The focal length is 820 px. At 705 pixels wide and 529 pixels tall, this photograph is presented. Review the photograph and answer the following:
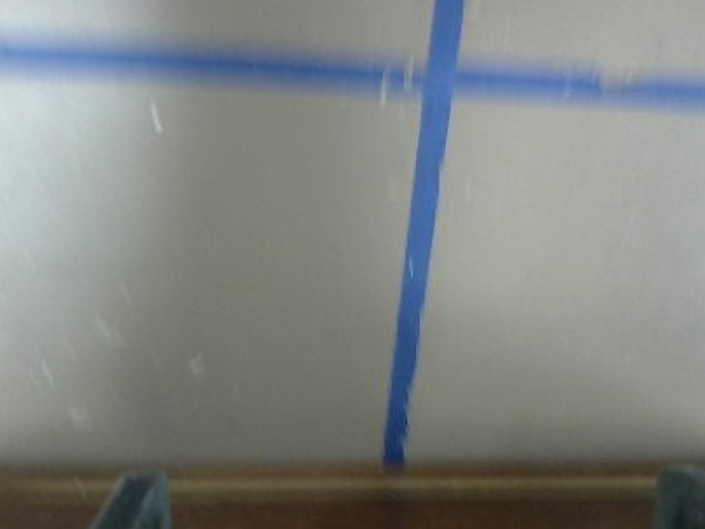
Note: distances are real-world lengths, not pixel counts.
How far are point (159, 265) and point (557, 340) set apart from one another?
0.158 meters

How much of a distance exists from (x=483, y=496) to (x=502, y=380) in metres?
0.048

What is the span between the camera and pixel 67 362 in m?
0.317

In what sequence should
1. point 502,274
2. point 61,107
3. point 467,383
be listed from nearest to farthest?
point 61,107 → point 502,274 → point 467,383

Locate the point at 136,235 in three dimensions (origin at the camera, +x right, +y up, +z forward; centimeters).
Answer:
(-7.8, 1.0, 29.5)

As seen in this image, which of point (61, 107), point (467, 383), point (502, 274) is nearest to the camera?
point (61, 107)

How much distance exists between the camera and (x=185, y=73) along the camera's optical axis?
10.63 inches

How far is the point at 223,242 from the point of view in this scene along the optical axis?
29.8 cm

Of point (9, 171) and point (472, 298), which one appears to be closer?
point (9, 171)

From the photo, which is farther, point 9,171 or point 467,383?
point 467,383

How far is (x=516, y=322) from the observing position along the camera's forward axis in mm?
319

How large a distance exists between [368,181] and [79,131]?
0.100 meters

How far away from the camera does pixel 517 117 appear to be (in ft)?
0.926

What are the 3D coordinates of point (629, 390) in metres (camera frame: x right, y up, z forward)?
(0.115, -0.052, 0.336)

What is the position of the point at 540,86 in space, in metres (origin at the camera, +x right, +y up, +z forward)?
(0.064, 0.061, 0.278)

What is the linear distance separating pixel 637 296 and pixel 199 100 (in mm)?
181

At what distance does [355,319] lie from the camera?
0.315 meters

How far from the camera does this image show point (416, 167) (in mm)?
289

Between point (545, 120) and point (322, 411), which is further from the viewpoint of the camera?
point (322, 411)

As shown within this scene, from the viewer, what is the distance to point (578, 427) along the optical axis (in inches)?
13.52

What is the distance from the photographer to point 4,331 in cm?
31.0

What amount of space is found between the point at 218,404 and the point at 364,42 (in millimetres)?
155

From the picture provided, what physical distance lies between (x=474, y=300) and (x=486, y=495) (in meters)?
0.083
